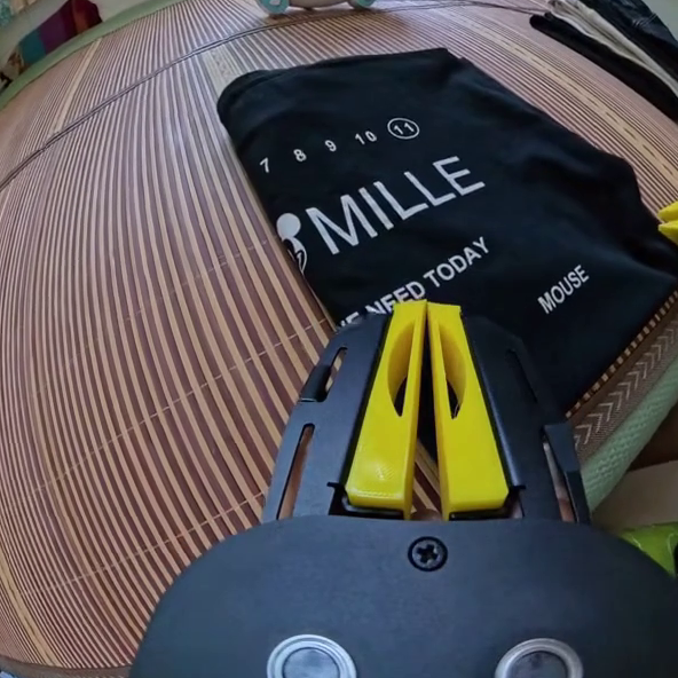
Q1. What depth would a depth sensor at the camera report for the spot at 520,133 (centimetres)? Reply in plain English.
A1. The spot at 520,133 lies at roughly 28 cm from the camera.

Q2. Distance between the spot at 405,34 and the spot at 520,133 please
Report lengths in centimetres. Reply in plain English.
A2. The spot at 405,34 and the spot at 520,133 are 39 cm apart.

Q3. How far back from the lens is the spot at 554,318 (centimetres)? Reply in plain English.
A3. Along the camera's viewing axis, the spot at 554,318 is 22 cm out.

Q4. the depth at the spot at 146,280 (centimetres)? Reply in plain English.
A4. The range from the camera to the spot at 146,280 is 29 cm.

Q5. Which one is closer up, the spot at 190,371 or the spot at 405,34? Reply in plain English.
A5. Between the spot at 405,34 and the spot at 190,371, the nearer to the camera turns out to be the spot at 190,371.

